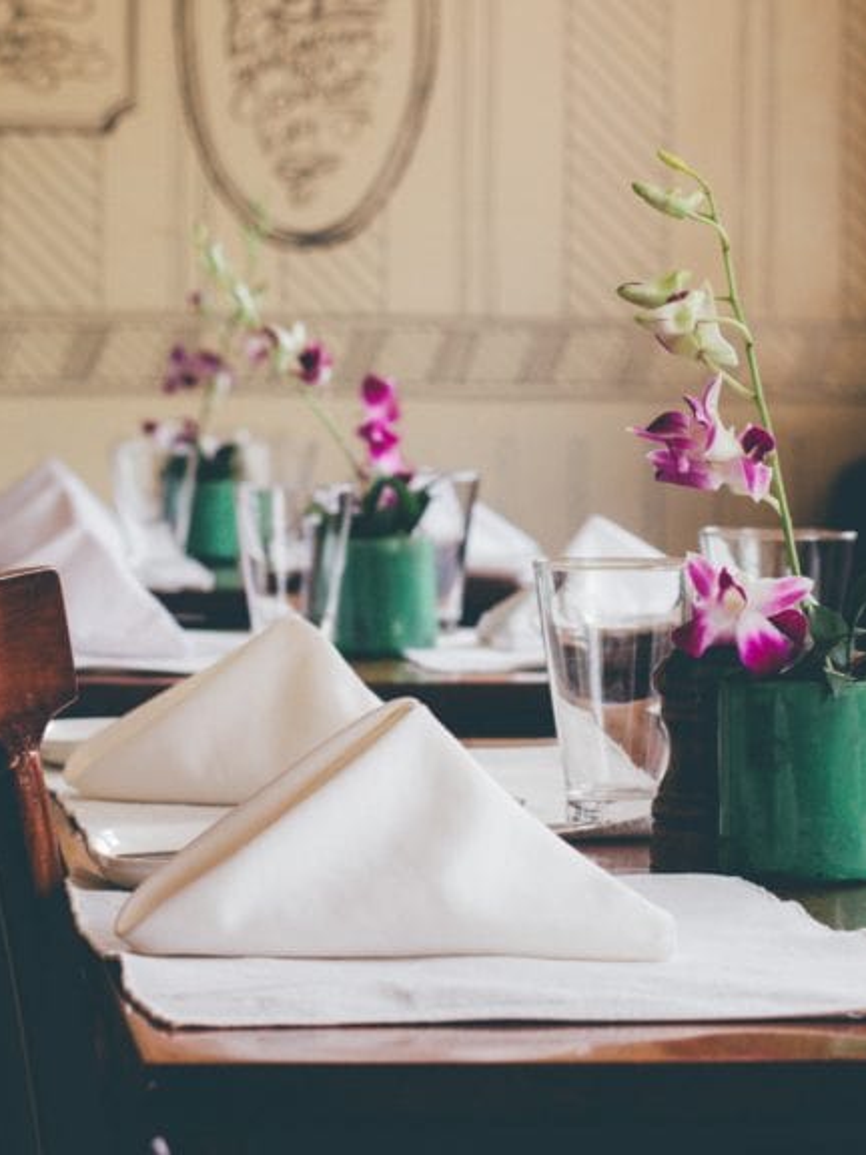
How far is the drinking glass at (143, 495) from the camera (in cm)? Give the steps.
Edge pixels: (130, 437), (153, 566)
Actual size: about 20.8 cm
Size in the image = sqrt((153 - 130)^2 + (566 - 437)^2) = 131 px
Focal length: about 2420 px
Depth = focal length * actual size / size in the image = 2420 * 20.8 / 131 = 384.2 cm
